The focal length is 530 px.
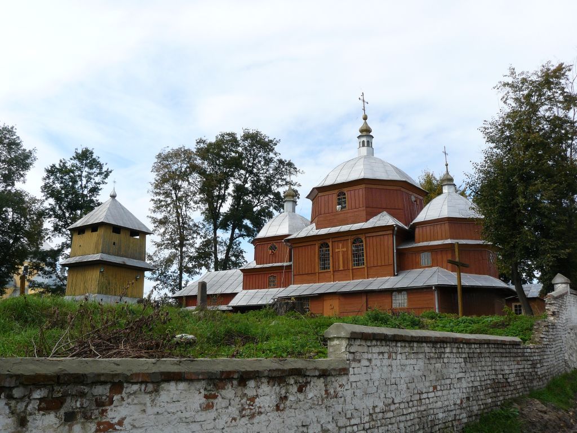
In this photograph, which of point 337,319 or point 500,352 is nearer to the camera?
point 500,352

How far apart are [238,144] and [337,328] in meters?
34.3

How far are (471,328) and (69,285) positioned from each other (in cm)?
2263

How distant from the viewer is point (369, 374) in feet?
23.2

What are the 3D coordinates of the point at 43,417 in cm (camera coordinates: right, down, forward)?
(-173, 142, 371)

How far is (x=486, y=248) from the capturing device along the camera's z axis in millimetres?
23969

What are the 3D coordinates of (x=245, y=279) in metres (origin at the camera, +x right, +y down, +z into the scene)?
(-2.63, 3.87, 32.19)

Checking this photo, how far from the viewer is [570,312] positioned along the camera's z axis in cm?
1638

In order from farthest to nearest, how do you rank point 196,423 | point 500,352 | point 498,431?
point 500,352
point 498,431
point 196,423

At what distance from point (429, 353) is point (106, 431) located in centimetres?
587

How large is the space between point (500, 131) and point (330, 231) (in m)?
9.40

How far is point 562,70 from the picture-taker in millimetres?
20203

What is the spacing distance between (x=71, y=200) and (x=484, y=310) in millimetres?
27523

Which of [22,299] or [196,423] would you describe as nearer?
[196,423]

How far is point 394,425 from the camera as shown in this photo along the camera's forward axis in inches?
289

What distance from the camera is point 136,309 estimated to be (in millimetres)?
11688

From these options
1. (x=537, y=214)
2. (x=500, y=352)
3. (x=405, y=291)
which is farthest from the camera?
(x=405, y=291)

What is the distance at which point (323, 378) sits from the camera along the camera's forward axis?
621cm

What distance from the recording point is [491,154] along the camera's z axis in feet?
67.7

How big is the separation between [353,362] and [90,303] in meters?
6.55

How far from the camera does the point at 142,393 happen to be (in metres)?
4.31

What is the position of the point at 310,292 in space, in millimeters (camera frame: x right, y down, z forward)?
(1075, 3688, 25438)

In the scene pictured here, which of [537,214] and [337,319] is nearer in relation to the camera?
[337,319]
